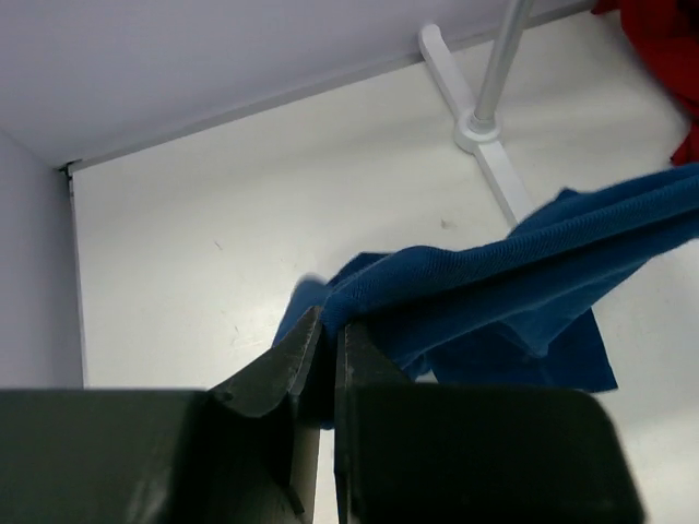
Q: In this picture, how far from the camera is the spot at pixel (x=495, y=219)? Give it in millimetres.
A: 530 mm.
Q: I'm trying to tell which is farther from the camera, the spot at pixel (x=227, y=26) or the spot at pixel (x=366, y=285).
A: The spot at pixel (x=227, y=26).
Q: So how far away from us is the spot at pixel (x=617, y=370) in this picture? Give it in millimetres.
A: 454 mm.
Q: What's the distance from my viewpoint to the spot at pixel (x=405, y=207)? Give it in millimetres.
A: 549 mm.
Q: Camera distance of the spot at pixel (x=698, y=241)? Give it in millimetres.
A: 492 mm.
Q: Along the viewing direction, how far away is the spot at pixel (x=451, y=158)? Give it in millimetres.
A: 567 mm.
